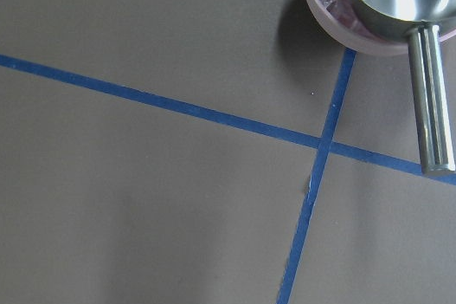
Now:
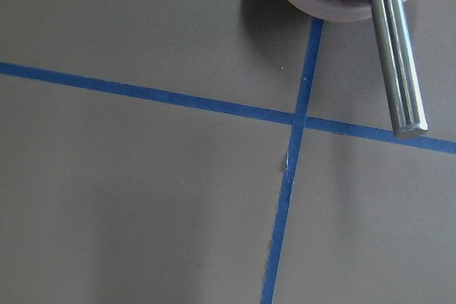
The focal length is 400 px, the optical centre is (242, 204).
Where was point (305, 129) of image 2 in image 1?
[330, 154]
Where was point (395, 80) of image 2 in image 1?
[428, 120]
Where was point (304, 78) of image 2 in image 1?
[333, 104]
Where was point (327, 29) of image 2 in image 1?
[359, 59]
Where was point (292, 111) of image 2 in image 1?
[319, 135]
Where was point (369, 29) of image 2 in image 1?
[400, 63]
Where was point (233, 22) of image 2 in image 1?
[268, 45]
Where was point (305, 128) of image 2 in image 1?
[330, 153]
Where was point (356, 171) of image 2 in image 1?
[376, 199]
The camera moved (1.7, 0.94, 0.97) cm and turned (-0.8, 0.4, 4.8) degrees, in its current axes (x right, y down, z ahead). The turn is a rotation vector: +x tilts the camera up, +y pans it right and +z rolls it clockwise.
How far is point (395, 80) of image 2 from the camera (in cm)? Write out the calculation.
In image 1: (428, 120)
Lens distortion: small
Corrected for the turn = (428, 120) rotated by (0.8, -0.4, -4.8) degrees = (417, 99)
Disparity in x = 417 − 395 = 22 px
Pixels from centre = 417 − 242 = 175 px
Depth = (focal length × move right − pixels from centre × move ahead) ÷ disparity = (400 × 1.7 − 175 × 0.97) ÷ 22 = (680 − 169.75) ÷ 22 = 510.25 ÷ 22 = 23.2 cm
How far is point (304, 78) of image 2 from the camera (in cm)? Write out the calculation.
In image 1: (333, 104)
Lens distortion: small
Corrected for the turn = (333, 104) rotated by (0.8, -0.4, -4.8) degrees = (321, 91)
Disparity in x = 321 − 304 = 17 px
Pixels from centre = 321 − 242 = 79 px
Depth = (focal length × move right − pixels from centre × move ahead) ÷ disparity = (400 × 1.7 − 79 × 0.97) ÷ 17 = (680 − 76.63) ÷ 17 = 603.37 ÷ 17 = 35.5 cm
